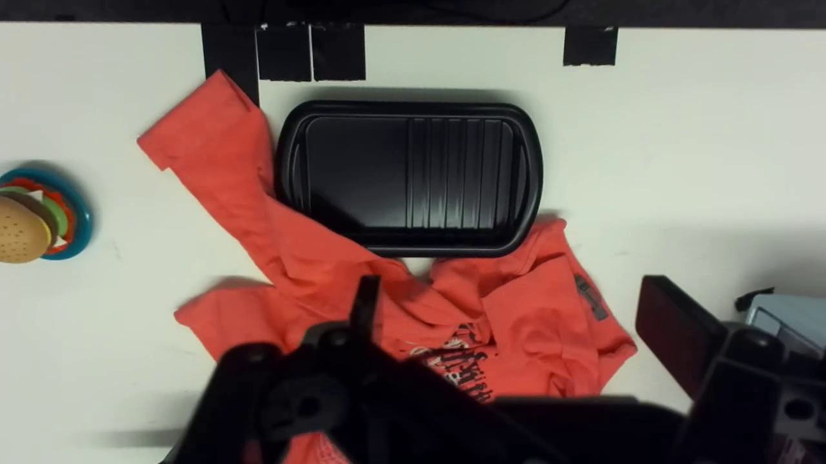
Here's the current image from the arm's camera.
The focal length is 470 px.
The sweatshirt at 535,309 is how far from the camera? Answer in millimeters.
Around 509 mm.

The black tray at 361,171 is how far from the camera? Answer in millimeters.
Around 474 mm.

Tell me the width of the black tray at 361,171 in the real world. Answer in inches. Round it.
Around 6 in.

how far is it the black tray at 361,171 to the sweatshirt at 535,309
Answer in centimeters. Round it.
Around 24 cm.

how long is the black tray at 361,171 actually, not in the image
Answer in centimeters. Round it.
Around 26 cm.

